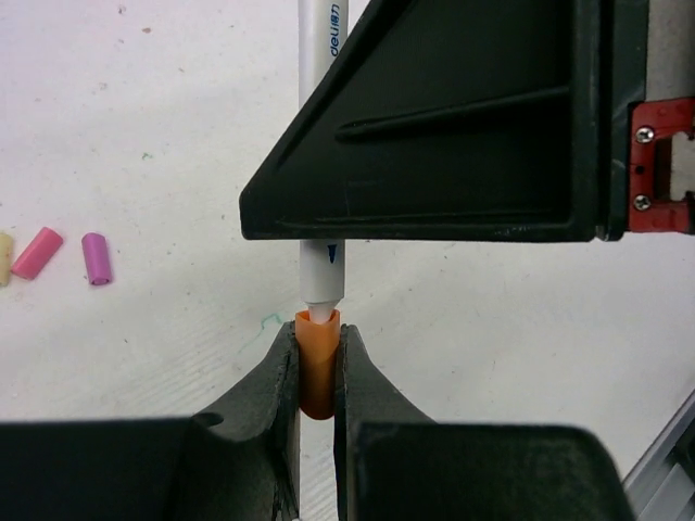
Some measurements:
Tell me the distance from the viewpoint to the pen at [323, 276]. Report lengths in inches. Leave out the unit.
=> 4.4
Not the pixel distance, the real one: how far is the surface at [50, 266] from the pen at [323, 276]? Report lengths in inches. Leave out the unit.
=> 8.6
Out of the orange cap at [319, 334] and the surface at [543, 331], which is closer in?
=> orange cap at [319, 334]
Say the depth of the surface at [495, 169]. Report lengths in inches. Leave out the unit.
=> 3.1
